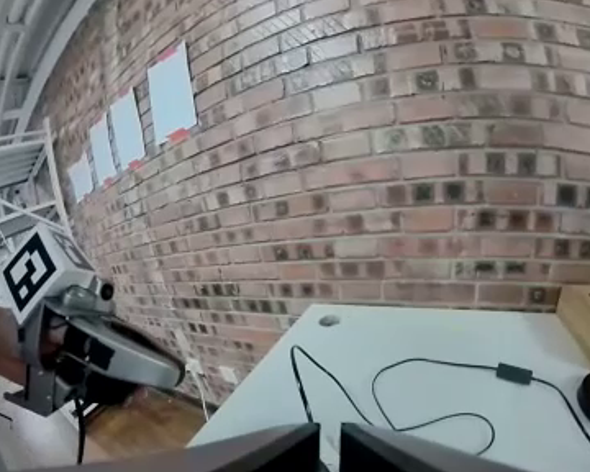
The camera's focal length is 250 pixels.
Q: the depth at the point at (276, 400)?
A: Close to 36.0 cm.
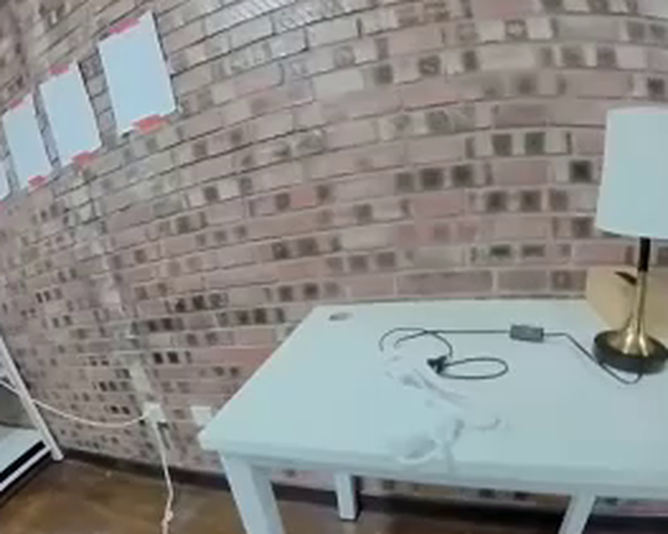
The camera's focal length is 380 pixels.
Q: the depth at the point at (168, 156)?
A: Close to 106.0 cm.
